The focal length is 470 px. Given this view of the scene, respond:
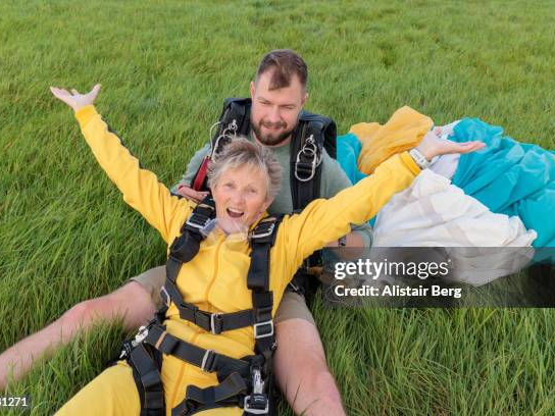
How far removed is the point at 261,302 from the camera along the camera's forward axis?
227 cm

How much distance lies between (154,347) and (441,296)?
1682mm

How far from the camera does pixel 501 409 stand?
2069mm

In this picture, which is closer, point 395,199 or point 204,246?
point 204,246

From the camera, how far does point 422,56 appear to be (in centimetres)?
749

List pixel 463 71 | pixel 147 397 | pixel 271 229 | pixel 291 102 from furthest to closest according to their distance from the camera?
1. pixel 463 71
2. pixel 291 102
3. pixel 271 229
4. pixel 147 397

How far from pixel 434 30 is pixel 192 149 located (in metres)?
6.59

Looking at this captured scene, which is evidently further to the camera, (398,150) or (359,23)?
(359,23)

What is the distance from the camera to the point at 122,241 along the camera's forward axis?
3.09 metres

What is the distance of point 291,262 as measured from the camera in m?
2.45

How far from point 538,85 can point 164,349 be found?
21.2 ft

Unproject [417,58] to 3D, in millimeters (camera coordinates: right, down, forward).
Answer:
(2176, -2320, 7371)

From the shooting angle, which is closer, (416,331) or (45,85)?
(416,331)

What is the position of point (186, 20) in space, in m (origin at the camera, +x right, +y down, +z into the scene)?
(-1.58, -3.24, 8.12)

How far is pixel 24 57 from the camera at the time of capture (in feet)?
19.1

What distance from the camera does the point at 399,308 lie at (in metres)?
2.69

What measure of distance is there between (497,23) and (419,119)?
6.34 meters

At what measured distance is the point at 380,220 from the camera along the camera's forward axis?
3.58 meters

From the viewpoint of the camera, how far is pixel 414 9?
10.2 meters

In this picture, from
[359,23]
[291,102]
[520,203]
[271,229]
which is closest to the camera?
[271,229]

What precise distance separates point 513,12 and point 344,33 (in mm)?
4398

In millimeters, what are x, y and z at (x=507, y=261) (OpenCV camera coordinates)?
(1488, 347, 3087)

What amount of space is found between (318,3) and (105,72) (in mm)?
5917
